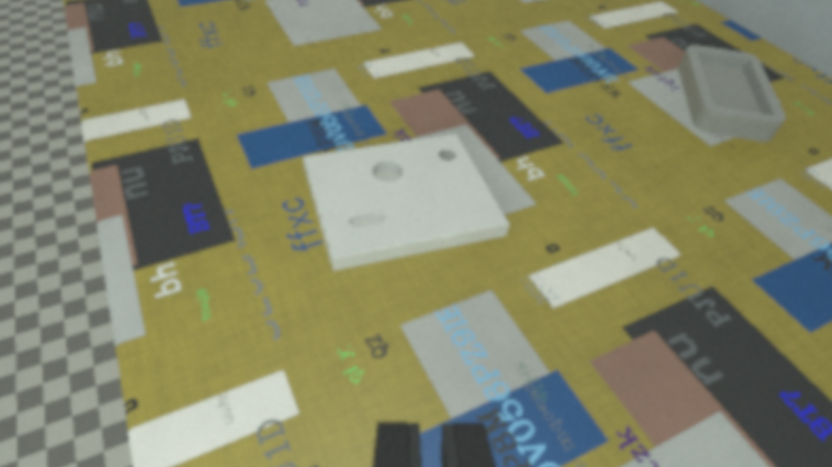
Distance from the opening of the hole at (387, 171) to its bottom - 0.3 in
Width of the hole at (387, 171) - 0.7 in
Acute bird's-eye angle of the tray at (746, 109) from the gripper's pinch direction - 79°
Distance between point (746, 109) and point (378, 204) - 11.4 in
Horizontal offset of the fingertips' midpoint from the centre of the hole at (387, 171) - 7.8 in
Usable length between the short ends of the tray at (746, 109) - 3.1 in
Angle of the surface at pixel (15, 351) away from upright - 90°
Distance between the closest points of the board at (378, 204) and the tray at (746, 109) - 7.0 in
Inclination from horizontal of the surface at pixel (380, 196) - 0°
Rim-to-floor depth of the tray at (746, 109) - 0.4 in
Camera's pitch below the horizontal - 48°
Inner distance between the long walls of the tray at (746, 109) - 1.6 in
